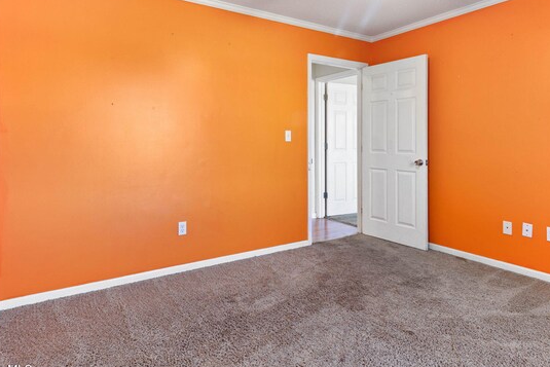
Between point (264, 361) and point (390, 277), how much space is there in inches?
62.0

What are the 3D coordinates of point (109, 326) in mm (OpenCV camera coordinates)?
(-1025, 882, 2244)

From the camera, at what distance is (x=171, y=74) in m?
3.03

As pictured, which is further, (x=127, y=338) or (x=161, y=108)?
(x=161, y=108)

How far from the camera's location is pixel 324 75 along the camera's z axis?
198 inches

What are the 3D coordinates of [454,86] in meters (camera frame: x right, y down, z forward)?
(1.78, -0.96, 3.57)

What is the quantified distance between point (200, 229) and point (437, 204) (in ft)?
7.99

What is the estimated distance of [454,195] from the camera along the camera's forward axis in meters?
3.65

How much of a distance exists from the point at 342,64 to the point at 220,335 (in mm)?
3227

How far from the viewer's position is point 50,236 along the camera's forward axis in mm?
2597

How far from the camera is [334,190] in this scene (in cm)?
568

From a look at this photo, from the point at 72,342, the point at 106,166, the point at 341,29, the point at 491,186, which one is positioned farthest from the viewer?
the point at 341,29

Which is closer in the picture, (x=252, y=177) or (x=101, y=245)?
(x=101, y=245)

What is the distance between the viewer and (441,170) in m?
3.75

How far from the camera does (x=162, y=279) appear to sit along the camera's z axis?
3016mm

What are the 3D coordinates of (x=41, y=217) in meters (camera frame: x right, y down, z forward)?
(-1.67, 0.24, 2.55)

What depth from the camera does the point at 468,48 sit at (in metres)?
3.43

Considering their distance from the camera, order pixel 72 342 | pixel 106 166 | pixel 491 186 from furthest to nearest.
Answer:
pixel 491 186, pixel 106 166, pixel 72 342

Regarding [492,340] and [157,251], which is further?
[157,251]

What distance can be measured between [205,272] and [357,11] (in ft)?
9.35

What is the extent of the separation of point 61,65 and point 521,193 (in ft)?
12.6

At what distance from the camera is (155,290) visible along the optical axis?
2.79 meters

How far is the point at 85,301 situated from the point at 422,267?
2774 mm
